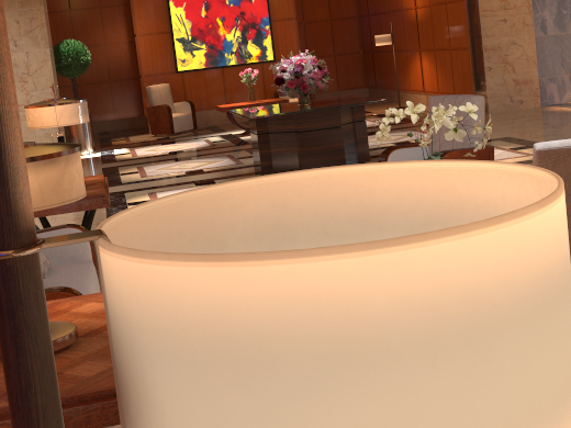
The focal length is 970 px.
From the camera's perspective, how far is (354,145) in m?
11.4

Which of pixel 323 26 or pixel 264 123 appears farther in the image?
pixel 323 26

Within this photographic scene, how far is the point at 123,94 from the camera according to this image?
21.1 m

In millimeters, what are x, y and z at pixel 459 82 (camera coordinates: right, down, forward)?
(2961, -2230, 16366)

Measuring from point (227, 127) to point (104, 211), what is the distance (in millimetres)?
8649

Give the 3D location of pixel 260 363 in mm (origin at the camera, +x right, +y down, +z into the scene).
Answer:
(-12, 76, 505)

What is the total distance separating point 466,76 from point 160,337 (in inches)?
629

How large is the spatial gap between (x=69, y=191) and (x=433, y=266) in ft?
9.04

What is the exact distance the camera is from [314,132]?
10948mm

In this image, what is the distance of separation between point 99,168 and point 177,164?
1.32m

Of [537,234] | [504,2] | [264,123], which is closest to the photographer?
[537,234]

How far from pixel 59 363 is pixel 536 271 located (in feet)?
9.12

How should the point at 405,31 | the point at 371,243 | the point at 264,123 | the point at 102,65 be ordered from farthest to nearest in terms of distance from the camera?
the point at 102,65
the point at 405,31
the point at 264,123
the point at 371,243

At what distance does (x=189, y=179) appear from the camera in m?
11.8

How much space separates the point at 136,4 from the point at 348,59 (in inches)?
213

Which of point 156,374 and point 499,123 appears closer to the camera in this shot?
point 156,374

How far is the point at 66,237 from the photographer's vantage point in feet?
1.93

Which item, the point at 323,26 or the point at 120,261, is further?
the point at 323,26

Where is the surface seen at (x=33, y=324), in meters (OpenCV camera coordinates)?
(-0.15, 0.06, 0.58)

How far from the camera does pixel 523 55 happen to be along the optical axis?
15.4m

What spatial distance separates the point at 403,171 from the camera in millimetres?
766

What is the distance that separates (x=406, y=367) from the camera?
0.50m

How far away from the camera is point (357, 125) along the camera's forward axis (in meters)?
11.4
